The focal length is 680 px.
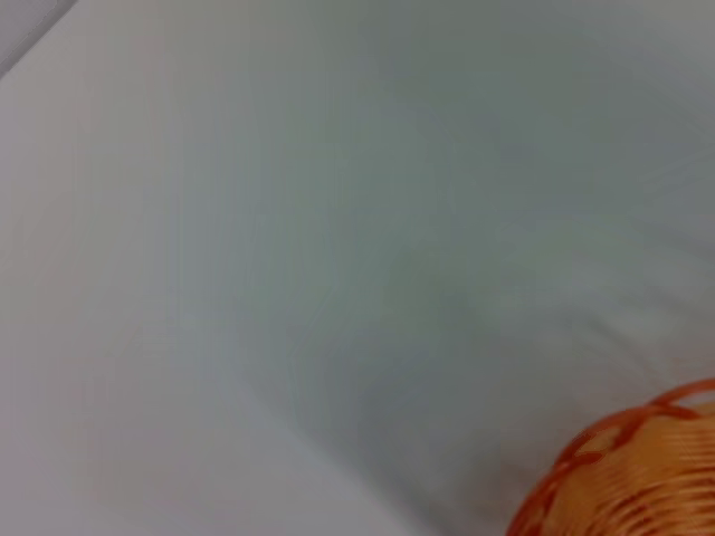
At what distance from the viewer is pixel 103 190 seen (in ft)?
0.82

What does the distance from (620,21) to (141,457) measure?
0.23m

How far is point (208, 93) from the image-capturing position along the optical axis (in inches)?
10.17

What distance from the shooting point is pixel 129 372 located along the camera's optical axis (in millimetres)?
232

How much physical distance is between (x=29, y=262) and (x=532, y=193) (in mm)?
180

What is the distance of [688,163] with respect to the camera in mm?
235

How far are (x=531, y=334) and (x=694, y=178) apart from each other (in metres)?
0.08

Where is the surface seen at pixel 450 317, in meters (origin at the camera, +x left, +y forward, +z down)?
(-0.034, 0.227, 0.015)

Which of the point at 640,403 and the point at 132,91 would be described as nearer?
the point at 640,403

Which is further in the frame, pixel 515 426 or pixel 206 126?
pixel 206 126

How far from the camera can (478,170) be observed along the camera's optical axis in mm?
240

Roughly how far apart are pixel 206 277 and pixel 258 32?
3.88 inches

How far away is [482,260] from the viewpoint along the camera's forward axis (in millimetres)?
231

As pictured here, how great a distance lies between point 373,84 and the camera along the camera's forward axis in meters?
0.25

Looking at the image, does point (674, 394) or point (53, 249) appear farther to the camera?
point (53, 249)

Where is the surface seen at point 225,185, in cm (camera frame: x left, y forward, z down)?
(4.5, 24.7, -3.1)

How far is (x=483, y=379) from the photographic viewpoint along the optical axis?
0.22 metres

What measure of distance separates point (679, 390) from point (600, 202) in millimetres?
66

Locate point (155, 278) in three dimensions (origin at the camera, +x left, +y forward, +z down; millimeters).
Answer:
(68, 240, 3)

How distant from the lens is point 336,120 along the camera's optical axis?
25.0 centimetres

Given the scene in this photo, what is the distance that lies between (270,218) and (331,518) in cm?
10.3
